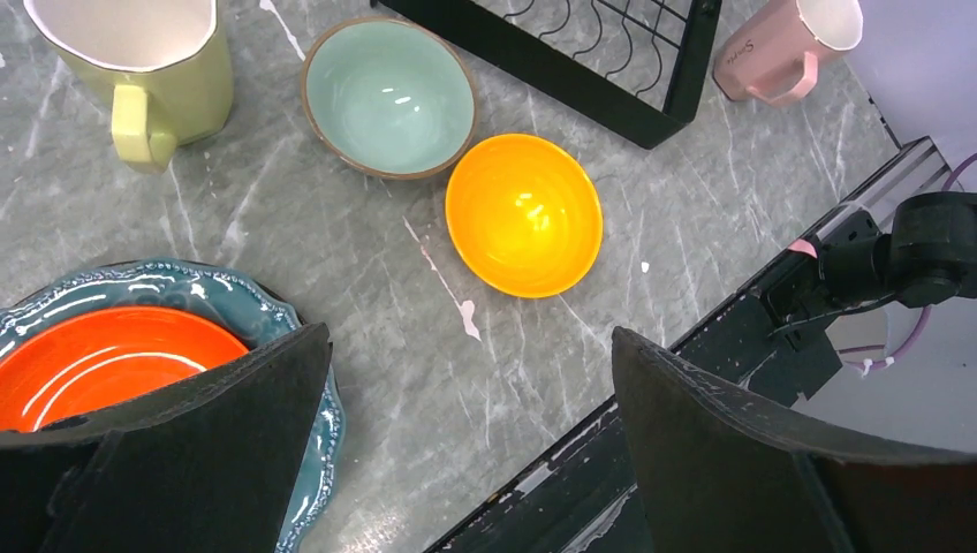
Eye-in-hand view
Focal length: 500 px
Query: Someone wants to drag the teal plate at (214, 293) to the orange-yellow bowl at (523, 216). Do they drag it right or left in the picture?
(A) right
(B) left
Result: A
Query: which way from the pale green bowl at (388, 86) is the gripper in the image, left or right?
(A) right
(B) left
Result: A
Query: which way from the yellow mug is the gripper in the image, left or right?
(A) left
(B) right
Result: B
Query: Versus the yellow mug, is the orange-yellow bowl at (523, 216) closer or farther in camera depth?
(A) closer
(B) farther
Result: B
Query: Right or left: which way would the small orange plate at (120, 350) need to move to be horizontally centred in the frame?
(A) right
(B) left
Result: A
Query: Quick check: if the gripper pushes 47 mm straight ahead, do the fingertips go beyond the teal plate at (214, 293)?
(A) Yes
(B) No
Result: B
